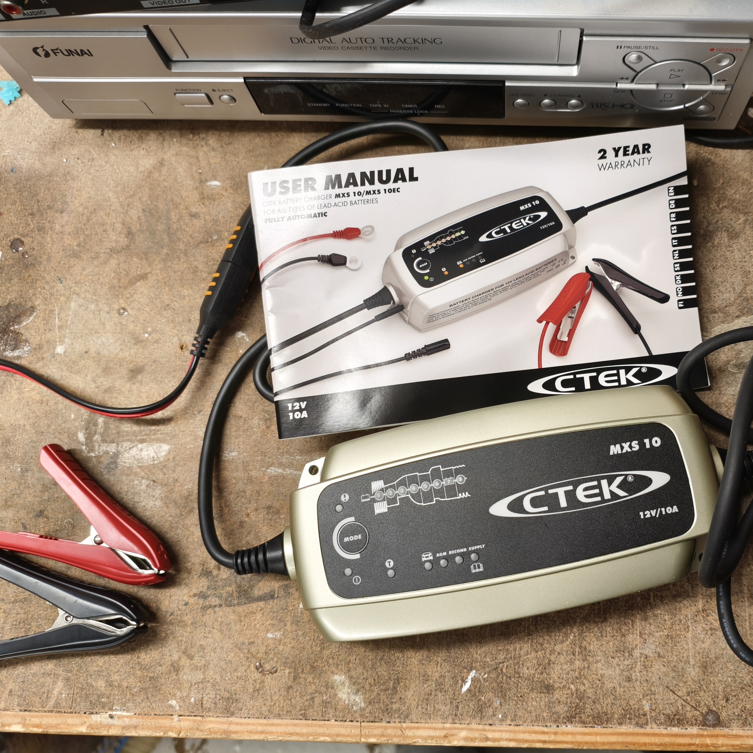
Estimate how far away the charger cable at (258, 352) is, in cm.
36.3
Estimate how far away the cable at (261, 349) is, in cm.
36.3
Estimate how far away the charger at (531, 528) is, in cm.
33.7
